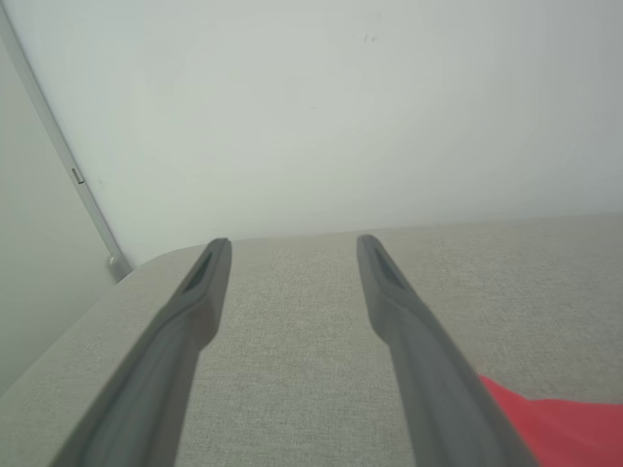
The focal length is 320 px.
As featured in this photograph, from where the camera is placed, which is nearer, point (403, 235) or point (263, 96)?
point (403, 235)

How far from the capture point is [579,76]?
0.470m

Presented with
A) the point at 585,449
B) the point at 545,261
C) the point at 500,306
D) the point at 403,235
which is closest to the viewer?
the point at 585,449

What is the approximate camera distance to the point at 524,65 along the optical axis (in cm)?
47.7

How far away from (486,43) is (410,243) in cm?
34.7

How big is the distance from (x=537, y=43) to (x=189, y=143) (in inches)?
24.83

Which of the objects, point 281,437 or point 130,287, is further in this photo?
point 130,287

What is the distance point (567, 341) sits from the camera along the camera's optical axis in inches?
9.31

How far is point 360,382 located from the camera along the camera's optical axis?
0.241 metres

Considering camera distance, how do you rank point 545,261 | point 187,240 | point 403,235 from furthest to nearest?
point 187,240 > point 403,235 > point 545,261

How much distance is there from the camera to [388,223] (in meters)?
0.642

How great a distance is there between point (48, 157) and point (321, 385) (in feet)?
2.441

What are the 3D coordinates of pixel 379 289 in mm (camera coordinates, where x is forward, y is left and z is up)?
(82, -18, -14)

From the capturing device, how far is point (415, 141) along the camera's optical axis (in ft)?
1.834

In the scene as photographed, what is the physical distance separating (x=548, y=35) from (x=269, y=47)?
0.437 metres

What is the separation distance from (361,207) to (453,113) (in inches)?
9.27

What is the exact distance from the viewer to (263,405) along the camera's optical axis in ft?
0.782

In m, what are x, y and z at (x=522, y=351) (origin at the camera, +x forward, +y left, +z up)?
(0.238, -0.160, -0.089)

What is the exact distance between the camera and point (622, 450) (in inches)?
6.54

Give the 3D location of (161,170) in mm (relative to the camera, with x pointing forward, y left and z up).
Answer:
(681, 326, 138)

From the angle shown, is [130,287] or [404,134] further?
[404,134]

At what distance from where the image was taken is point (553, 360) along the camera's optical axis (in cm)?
22.5

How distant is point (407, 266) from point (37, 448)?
1.222 feet
